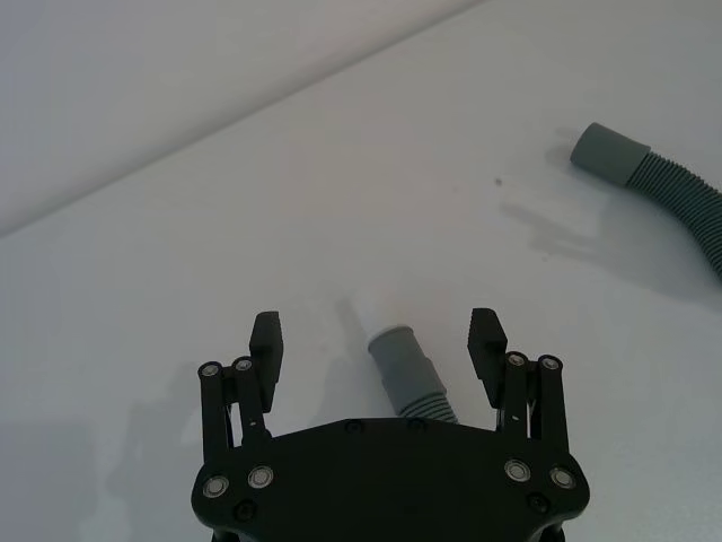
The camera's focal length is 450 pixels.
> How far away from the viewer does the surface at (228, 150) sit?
396 millimetres
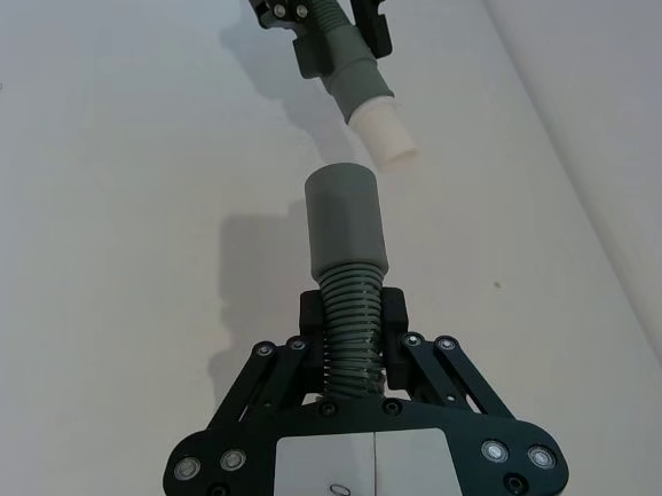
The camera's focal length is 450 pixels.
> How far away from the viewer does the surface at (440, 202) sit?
400 millimetres
